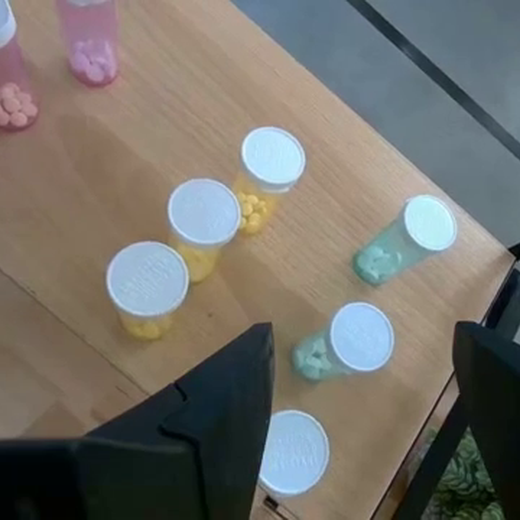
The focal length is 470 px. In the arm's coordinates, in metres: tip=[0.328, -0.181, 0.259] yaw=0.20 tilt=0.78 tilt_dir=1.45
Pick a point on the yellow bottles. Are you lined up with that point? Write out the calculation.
Yellow bottles: at (205, 217)
Spot straight below the gripper: (269, 391)
Error right in the image ≈ -0.038 m
Error up in the image ≈ 0.054 m
Image right, in the arm's axes = (cos(yaw), sin(yaw)) = (cos(0.20), sin(0.20)) = (0.980, 0.199)
Image up, in the arm's axes = (-sin(yaw), cos(yaw)) = (-0.199, 0.980)
Move = error right × image right + error up × image up = -0.038 × (0.980, 0.199) + 0.054 × (-0.199, 0.980) = (-0.048, 0.045) m
New position = tip + move = (0.328, -0.181) + (-0.048, 0.045) = (0.280, -0.136) m
Length of the move = √((-0.048)² + 0.045²) = 0.066 m
Lined up (within 0.02 m)? 0.066 ≥ 0.02, so no
